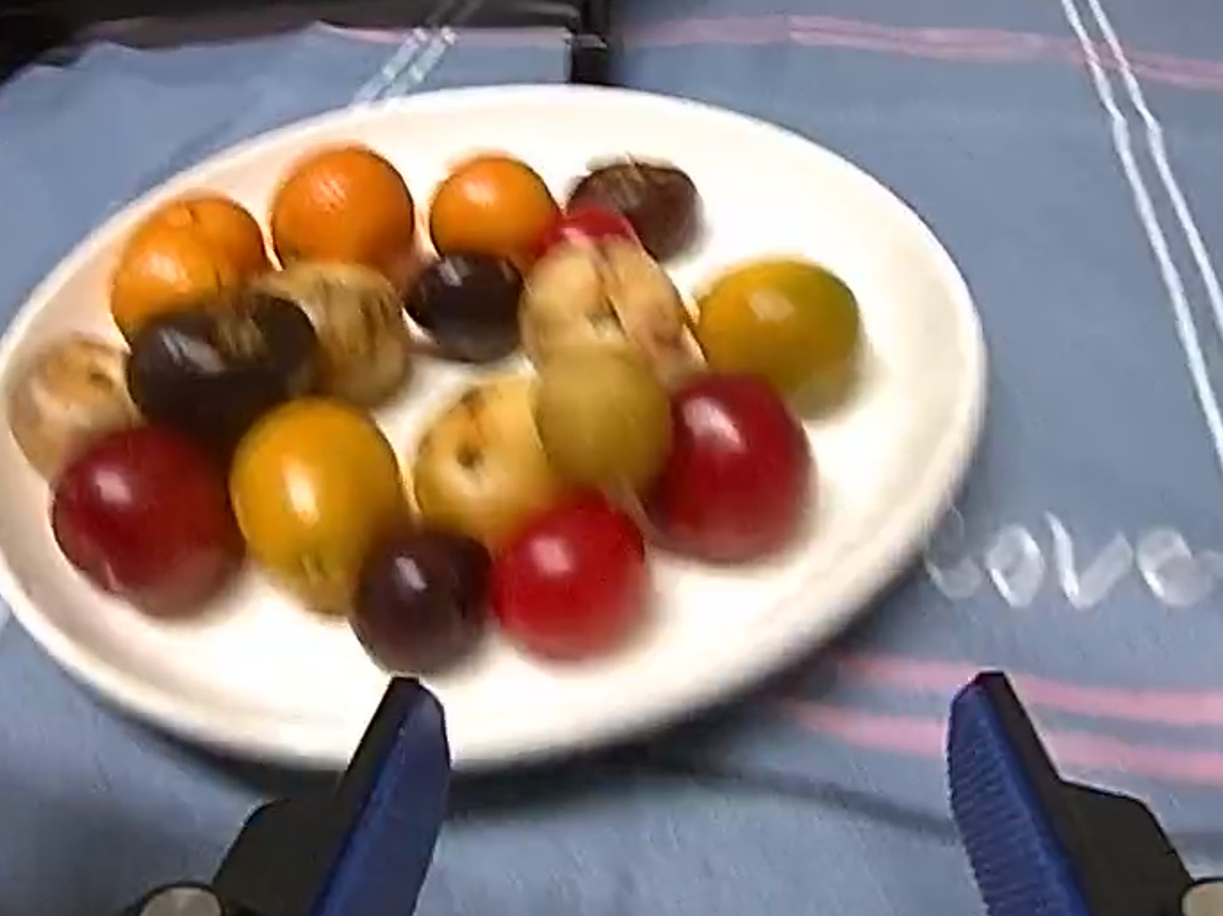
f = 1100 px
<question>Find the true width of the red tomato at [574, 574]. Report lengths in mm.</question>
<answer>32 millimeters</answer>
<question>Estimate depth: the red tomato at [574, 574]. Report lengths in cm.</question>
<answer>20 centimeters</answer>
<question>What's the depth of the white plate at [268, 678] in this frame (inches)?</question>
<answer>8 inches</answer>
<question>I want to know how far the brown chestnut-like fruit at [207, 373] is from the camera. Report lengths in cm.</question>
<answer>21 centimeters</answer>
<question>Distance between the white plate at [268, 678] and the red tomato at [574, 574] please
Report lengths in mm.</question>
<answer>71 millimeters</answer>
